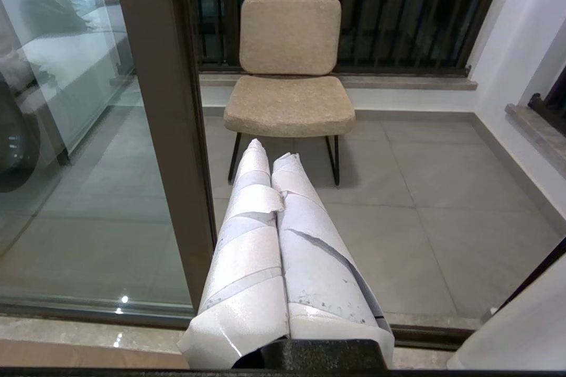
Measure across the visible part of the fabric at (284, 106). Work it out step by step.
Actual size ≈ 63.8 cm
Opposite edges: (226, 106), (353, 107)
Apparent size = √((353 − 226)² + (107 − 106)²) = 127 px
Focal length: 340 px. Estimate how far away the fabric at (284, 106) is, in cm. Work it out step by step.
Depth = focal length × actual size ÷ apparent size = 340 × 63.8 ÷ 127 = 170.8 cm
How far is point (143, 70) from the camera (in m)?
0.59
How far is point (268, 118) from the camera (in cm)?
168.8
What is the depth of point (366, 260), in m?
1.53
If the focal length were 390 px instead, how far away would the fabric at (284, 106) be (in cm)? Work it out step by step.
Depth = focal length × actual size ÷ apparent size = 390 × 63.8 ÷ 127 = 195.9 cm
